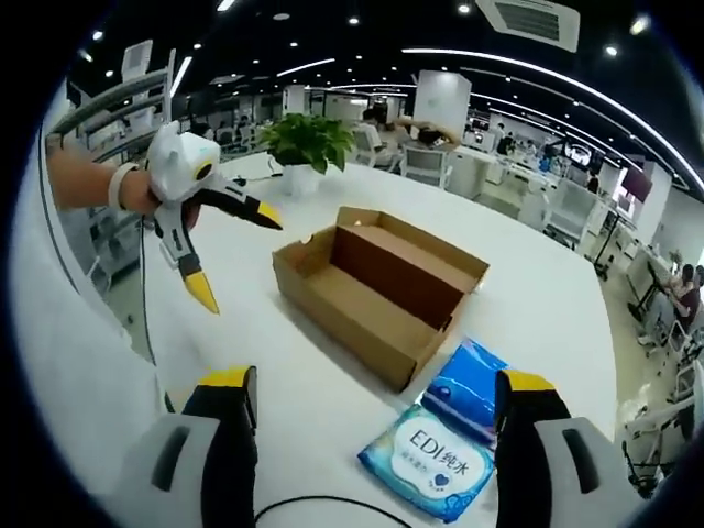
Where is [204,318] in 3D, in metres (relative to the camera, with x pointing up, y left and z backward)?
(-0.095, 0.307, -0.350)

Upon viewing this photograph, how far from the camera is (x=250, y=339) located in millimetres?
336

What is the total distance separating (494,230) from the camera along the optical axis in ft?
2.402

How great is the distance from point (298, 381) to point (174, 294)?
1.167ft

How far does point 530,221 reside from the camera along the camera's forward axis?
90.40 inches

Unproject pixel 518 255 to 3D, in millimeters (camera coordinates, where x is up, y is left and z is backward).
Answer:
(38, -469, -613)

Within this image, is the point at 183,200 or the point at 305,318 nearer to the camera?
the point at 183,200

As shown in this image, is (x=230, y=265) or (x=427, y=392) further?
(x=230, y=265)

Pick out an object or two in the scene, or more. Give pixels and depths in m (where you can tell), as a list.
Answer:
- blue pack (471, 384): 0.238 m
- box (374, 286): 0.449 m
- white wipes pack (431, 463)

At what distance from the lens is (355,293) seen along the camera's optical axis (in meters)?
0.442

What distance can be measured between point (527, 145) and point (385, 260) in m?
5.982

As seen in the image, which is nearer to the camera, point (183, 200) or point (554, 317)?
point (183, 200)

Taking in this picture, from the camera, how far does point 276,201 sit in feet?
2.534

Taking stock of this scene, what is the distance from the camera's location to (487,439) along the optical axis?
212mm

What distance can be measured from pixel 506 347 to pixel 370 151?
269.3cm

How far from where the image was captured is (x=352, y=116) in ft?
17.470

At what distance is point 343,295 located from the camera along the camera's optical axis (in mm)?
435

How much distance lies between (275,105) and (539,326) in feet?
23.404
